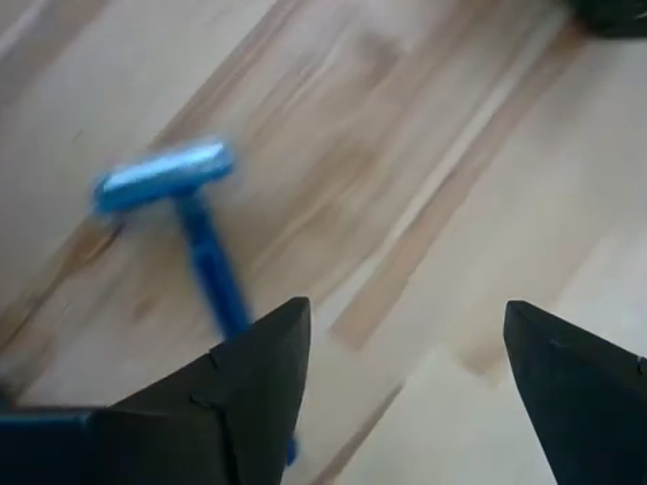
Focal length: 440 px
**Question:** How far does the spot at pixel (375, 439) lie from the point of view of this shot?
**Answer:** About 0.199 m

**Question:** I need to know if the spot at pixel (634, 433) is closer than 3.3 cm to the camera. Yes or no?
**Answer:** No

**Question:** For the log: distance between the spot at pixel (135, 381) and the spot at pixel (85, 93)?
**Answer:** About 0.099 m

